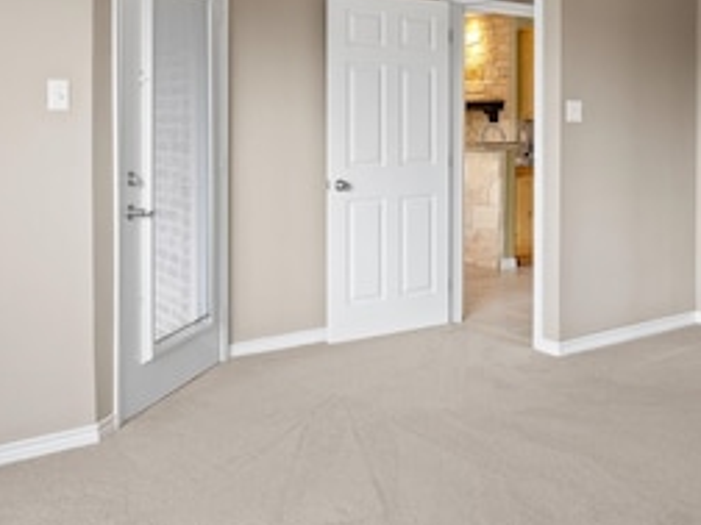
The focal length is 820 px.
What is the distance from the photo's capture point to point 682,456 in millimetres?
3157

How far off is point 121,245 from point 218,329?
105 centimetres

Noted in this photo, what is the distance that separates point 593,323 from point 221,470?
2274mm

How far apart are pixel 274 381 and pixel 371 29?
212 centimetres

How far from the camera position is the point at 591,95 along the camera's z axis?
4.49 meters

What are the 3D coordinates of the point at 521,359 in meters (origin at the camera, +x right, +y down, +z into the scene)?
(0.96, 0.54, 4.56)

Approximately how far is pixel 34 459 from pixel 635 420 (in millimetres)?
2416

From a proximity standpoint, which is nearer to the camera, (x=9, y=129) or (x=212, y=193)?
(x=9, y=129)

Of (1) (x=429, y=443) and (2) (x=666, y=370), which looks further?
(2) (x=666, y=370)

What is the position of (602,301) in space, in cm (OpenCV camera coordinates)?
(148, 24, 471)

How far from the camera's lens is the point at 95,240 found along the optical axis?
3.75m

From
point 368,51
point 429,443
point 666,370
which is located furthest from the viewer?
point 368,51

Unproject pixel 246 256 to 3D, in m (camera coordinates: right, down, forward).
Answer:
(-0.54, -0.06, 4.94)

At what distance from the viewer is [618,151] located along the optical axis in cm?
465

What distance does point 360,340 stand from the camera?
5142 mm

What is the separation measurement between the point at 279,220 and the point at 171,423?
4.68ft

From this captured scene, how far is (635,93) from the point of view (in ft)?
15.3

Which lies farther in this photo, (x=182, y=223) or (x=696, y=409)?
(x=182, y=223)

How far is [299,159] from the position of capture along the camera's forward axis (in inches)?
197

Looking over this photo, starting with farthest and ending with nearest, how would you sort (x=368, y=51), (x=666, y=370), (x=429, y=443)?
1. (x=368, y=51)
2. (x=666, y=370)
3. (x=429, y=443)

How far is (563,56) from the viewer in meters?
4.36

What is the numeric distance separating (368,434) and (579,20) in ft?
8.22

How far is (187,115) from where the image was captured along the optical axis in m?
4.41
